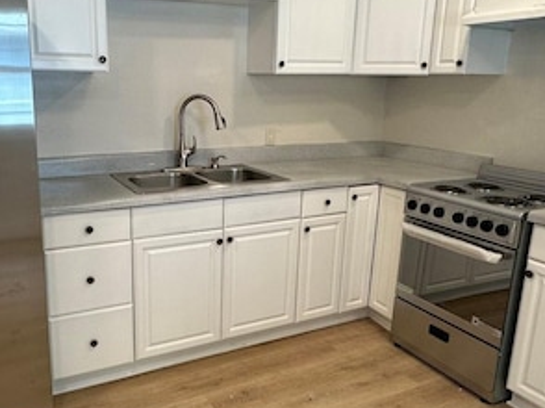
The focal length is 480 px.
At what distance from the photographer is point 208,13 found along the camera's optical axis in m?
2.73

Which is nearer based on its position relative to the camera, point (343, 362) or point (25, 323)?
point (25, 323)

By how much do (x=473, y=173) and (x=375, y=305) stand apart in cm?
97

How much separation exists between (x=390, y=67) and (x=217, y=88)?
995 millimetres

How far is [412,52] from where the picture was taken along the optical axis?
111 inches

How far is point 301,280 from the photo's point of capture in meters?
2.71

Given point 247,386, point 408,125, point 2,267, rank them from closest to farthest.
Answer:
point 2,267 < point 247,386 < point 408,125

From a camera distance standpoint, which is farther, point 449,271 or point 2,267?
point 449,271

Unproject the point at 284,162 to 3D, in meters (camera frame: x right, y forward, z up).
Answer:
(0.05, 3.16, 0.27)

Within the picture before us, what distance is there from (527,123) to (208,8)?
1841 millimetres

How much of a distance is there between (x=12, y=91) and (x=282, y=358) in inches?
73.2

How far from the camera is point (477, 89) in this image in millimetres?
3002

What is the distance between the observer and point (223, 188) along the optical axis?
2.31m

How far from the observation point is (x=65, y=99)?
2374mm

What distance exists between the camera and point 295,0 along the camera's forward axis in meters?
2.65

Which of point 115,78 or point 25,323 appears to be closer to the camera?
point 25,323

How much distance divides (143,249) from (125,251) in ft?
0.29

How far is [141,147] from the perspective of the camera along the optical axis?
2660 mm

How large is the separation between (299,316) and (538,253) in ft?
3.91

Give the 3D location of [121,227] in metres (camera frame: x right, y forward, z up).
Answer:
(-0.68, 2.07, -0.10)

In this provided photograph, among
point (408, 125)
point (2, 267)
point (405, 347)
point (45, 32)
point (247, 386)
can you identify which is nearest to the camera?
point (2, 267)

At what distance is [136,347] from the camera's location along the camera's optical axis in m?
2.24

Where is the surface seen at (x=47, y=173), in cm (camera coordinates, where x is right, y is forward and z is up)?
(-119, 237, 16)
